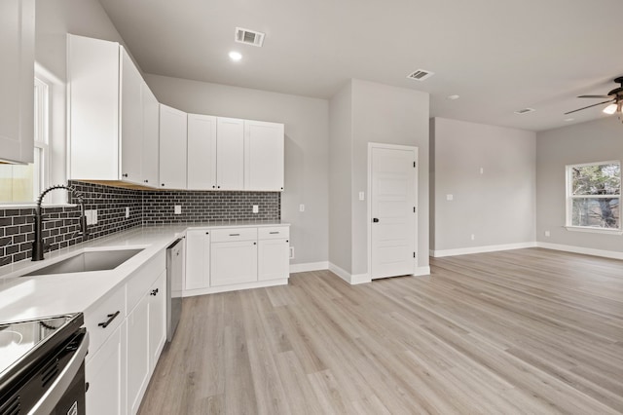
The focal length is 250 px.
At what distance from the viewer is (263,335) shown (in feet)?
7.54

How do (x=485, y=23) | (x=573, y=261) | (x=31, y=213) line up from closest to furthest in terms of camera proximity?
(x=31, y=213)
(x=485, y=23)
(x=573, y=261)

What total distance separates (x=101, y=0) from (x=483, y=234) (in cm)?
746

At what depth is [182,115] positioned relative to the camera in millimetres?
3277

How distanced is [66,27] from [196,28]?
44.5 inches

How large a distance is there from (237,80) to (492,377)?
14.2 feet

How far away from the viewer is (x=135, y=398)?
4.46ft

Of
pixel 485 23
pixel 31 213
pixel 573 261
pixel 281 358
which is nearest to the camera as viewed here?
pixel 31 213

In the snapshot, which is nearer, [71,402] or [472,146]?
[71,402]

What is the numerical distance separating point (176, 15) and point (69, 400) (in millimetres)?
3026

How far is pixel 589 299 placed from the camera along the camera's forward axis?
10.3 feet

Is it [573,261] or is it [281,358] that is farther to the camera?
[573,261]

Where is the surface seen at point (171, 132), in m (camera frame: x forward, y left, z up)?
(3.19, 1.78, 0.96)

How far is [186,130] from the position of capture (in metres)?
3.31

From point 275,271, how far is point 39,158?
2.60 meters

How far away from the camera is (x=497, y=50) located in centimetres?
299

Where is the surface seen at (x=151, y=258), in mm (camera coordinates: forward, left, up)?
(1599, 1023, -327)

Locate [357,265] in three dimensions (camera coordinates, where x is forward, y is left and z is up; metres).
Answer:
(3.74, -0.69, -0.87)

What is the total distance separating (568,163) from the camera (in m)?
5.99

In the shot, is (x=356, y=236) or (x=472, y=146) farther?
(x=472, y=146)

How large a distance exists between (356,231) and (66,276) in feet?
10.4

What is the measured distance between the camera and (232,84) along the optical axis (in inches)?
151

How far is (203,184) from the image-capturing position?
11.2 ft
